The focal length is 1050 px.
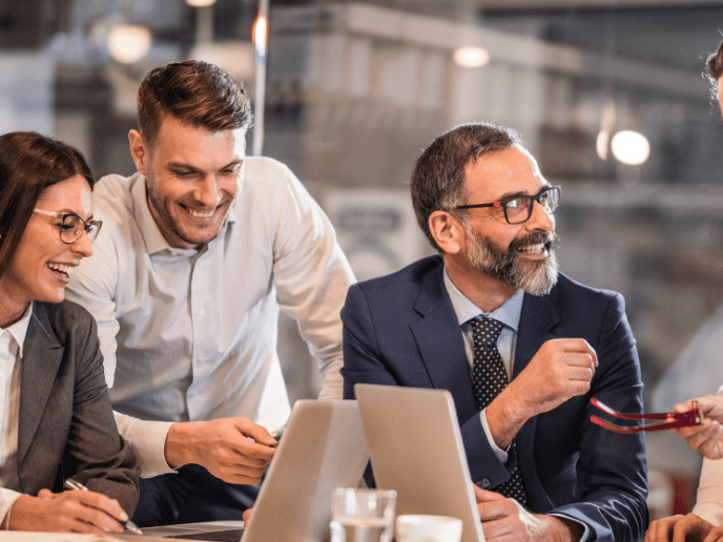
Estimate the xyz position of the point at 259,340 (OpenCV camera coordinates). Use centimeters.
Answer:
(-27, 19, 288)

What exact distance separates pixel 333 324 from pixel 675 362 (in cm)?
290

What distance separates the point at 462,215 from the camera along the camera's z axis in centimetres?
233

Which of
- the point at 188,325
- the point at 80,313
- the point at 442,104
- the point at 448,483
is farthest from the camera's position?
the point at 442,104

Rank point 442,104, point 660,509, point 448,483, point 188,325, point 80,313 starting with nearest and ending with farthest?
point 448,483, point 80,313, point 188,325, point 660,509, point 442,104

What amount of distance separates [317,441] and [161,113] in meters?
1.20

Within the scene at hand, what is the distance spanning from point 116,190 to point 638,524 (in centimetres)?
154

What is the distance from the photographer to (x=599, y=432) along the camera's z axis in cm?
212

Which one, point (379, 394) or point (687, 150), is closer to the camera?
point (379, 394)

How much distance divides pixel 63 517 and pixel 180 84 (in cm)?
112

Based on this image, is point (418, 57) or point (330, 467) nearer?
point (330, 467)

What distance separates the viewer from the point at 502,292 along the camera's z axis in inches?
91.1

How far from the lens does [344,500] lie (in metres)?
1.38

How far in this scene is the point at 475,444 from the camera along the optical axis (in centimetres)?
197

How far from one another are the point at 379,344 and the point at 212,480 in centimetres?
62

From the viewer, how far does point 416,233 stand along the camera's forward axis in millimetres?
5648

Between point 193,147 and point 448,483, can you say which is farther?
point 193,147

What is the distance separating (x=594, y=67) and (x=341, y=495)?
457 centimetres

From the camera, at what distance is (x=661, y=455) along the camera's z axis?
5.01 metres

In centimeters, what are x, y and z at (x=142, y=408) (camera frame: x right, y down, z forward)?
(-55, 35, 274)

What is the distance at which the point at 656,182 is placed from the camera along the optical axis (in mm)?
5295

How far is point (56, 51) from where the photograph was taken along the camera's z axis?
5730mm

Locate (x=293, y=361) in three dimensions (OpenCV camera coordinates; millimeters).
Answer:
(-361, 490, 5711)
